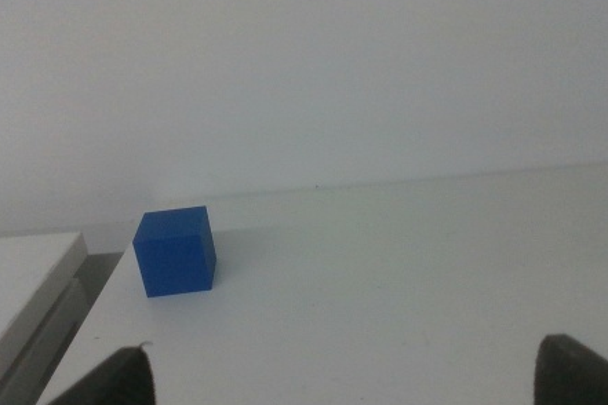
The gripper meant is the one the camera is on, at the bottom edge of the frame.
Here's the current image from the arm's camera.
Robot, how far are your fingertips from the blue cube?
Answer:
0.368 metres
